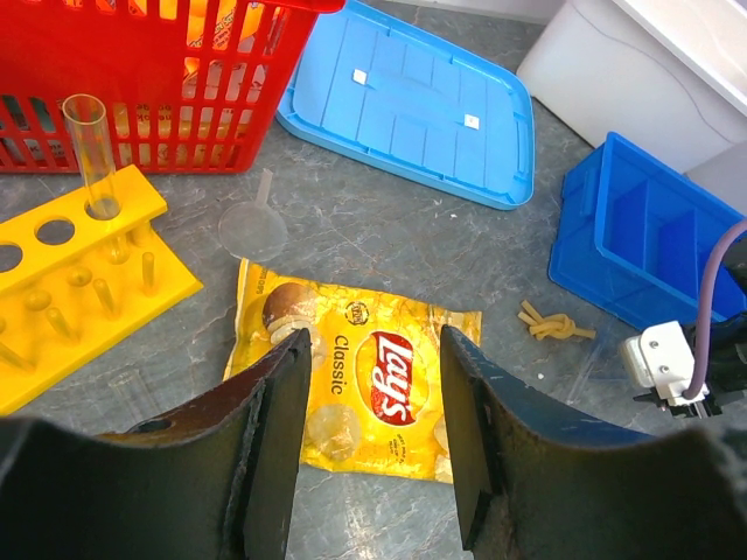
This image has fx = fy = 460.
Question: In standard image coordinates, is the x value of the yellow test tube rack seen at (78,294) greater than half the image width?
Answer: No

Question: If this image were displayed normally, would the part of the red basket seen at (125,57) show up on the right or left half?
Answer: Left

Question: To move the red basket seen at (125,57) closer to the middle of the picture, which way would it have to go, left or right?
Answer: Right

